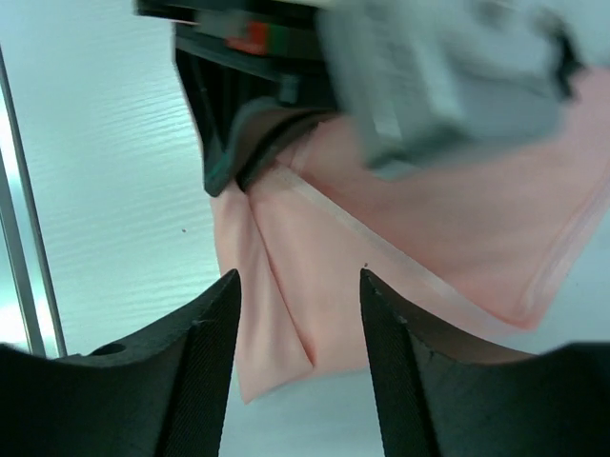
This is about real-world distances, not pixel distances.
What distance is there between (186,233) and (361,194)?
111mm

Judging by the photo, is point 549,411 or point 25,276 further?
point 25,276

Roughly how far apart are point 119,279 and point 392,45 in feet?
0.715

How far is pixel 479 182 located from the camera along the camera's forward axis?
0.222m

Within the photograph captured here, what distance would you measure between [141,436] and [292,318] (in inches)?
6.65

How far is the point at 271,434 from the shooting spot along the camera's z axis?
0.769ft

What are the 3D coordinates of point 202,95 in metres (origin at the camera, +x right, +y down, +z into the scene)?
(-0.048, -0.063, 0.175)

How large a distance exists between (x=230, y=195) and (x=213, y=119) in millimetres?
53

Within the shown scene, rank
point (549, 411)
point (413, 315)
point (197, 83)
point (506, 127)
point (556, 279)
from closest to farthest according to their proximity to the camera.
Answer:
point (549, 411) → point (506, 127) → point (413, 315) → point (197, 83) → point (556, 279)

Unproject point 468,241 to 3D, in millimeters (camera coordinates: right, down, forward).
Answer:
(100, 7, 224)

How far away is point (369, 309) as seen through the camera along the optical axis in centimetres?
13.2

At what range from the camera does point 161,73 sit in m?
0.227

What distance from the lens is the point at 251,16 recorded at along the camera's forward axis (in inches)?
3.76

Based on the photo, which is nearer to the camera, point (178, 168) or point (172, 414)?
point (172, 414)

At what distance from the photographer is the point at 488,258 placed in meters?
0.224

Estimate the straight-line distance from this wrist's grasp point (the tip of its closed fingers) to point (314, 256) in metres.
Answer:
0.079

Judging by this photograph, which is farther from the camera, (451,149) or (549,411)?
(451,149)

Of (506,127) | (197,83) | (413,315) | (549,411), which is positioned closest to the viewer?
(549,411)

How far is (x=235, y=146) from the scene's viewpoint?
166 millimetres

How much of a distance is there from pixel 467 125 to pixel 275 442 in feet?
0.759

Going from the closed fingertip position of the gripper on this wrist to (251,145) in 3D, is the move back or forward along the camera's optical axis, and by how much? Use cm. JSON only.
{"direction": "forward", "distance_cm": 2.1}

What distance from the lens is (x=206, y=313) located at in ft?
0.336

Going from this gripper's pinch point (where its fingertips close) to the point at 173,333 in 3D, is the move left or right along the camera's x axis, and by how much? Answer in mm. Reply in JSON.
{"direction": "left", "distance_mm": 29}

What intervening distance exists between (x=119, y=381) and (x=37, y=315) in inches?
9.24

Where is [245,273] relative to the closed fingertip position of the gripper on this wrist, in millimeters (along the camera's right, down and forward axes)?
(-33, 6, 78)

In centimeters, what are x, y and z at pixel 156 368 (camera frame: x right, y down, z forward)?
(-2.6, 2.5, 6.6)

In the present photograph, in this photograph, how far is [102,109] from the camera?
0.230 metres
